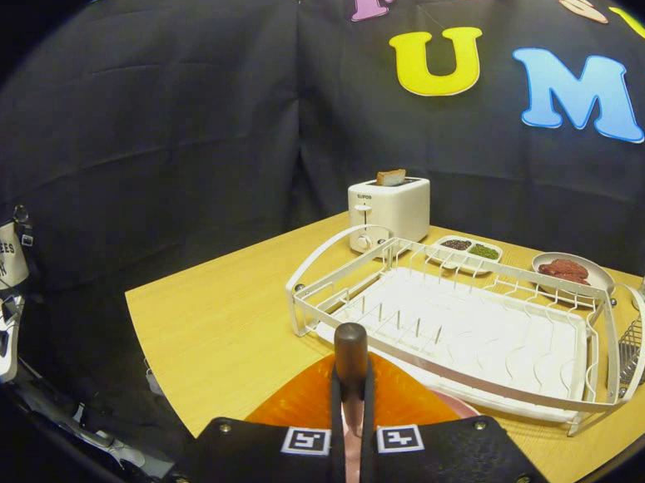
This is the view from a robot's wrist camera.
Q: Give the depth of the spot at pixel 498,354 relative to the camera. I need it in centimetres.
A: 25.2 cm
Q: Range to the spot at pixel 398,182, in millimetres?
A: 621 mm
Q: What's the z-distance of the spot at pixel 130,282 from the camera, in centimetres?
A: 76.4 cm
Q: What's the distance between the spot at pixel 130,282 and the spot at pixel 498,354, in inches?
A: 40.2 in
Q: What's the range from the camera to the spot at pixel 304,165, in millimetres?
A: 1095 mm
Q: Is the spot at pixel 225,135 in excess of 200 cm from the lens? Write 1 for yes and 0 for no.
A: 0
